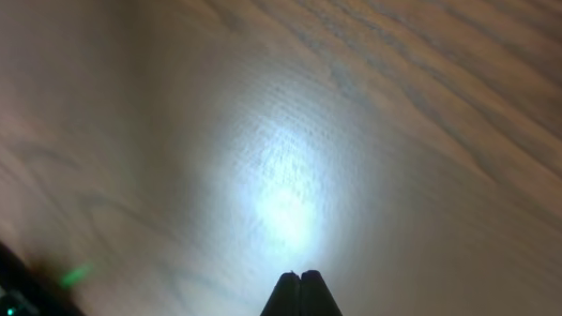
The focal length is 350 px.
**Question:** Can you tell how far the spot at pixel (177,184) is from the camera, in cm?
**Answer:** 28.1 cm

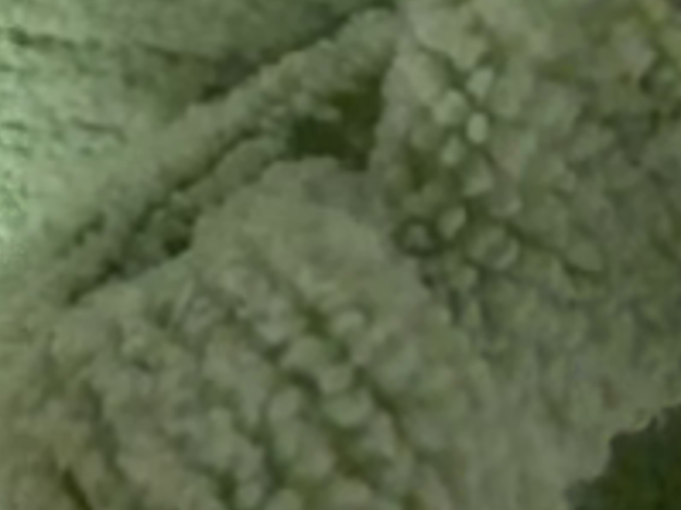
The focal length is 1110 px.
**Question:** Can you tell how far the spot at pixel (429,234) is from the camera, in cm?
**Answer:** 8.2 cm

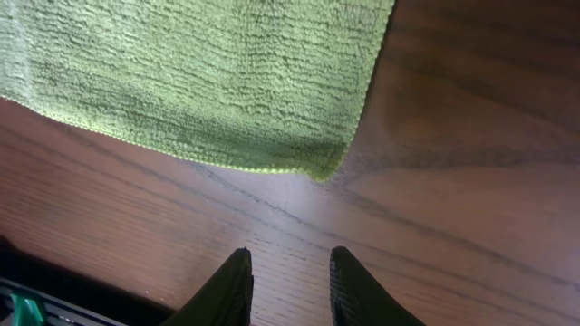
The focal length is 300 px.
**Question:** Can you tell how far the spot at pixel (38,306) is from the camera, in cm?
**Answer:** 23.3 cm

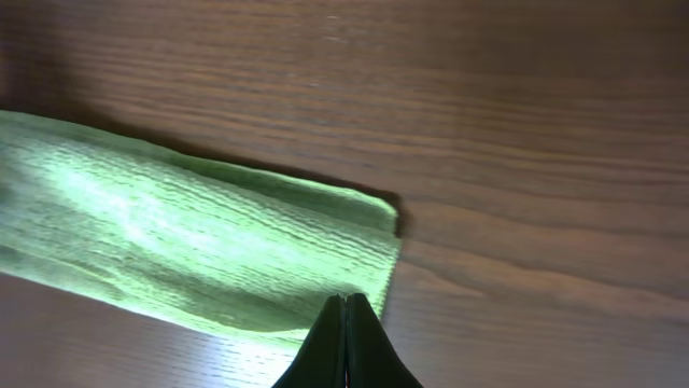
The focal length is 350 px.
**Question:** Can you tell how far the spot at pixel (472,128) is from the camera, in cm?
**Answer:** 19.8 cm

